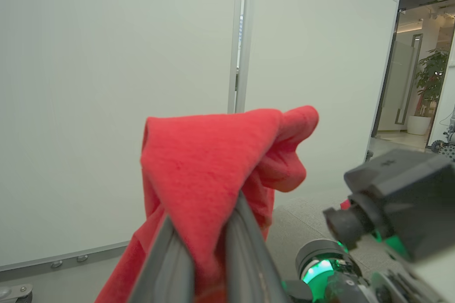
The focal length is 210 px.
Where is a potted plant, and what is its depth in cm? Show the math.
Pixel: (431, 83)
Opposite edges: (416, 134), (435, 48)
Size in the image = √((435 − 416)² + (134 − 48)²) = 88 px
Physical size ≈ 154.7 cm
Depth = focal length × physical size / size in the image = 210 × 154.7 / 88 = 369.2 cm
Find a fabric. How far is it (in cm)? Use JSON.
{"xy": [211, 167], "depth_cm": 7.9}
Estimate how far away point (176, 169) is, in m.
0.079
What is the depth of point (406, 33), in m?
3.702
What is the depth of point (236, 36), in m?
0.820
